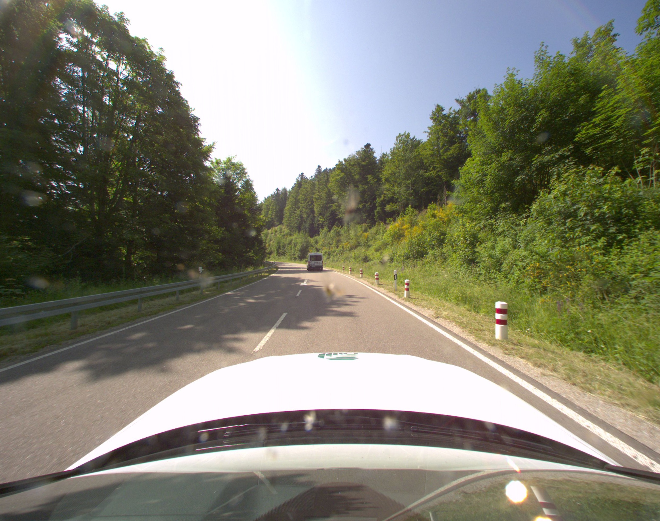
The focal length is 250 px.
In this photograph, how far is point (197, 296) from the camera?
426 inches

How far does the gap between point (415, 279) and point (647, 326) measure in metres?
10.9

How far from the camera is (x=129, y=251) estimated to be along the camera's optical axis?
66.7ft

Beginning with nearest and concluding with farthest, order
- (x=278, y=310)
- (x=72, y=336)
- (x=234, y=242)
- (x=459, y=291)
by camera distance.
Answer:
(x=72, y=336) → (x=278, y=310) → (x=459, y=291) → (x=234, y=242)

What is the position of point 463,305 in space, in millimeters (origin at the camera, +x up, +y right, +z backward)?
(-1606, 4500, -8628)

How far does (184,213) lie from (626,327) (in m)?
26.8

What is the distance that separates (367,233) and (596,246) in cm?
5234

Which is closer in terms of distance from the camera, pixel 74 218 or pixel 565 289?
pixel 565 289

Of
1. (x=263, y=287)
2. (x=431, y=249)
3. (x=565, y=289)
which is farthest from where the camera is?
(x=431, y=249)

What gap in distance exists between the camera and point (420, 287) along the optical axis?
42.5ft

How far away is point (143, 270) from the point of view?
919 inches

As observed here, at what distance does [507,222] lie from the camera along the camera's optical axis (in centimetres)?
1265

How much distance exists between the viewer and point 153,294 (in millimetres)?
8133

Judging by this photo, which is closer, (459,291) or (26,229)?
(459,291)

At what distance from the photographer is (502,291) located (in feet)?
23.5

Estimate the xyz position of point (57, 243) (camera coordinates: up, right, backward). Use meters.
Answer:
(0.86, -15.92, -14.22)

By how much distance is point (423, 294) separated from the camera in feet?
39.4

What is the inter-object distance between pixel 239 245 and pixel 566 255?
107 ft

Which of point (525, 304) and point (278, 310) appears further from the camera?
point (278, 310)

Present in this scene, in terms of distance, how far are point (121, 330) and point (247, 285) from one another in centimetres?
1046

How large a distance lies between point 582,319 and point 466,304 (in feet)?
12.4

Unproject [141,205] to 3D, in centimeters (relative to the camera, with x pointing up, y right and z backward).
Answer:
(474, -1733, -2214)

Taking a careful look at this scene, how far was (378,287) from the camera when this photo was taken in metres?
13.2
